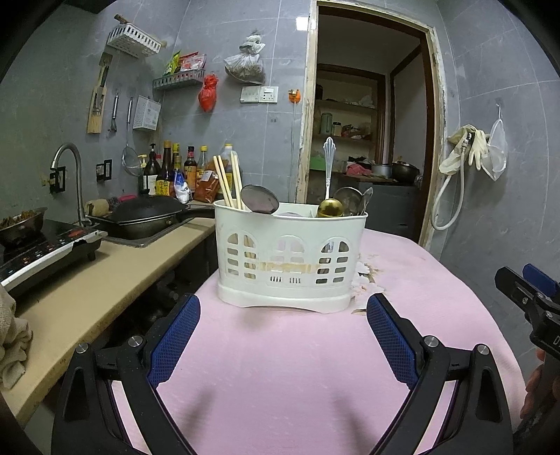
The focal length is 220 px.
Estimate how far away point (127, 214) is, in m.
0.499
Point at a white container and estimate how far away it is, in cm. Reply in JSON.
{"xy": [279, 259], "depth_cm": 24.0}
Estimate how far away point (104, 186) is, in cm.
62.3
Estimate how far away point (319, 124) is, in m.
2.017
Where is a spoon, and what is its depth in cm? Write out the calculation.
Position in the image: (257, 198)
Edge pixels: (240, 196), (278, 202)
Span in pixels = √((278 − 240)² + (202 − 196)²) = 38 px
Real span ≈ 3.6 cm
Depth = focal length × real span ÷ span in pixels = 220 × 3.6 ÷ 38 = 20.8 cm
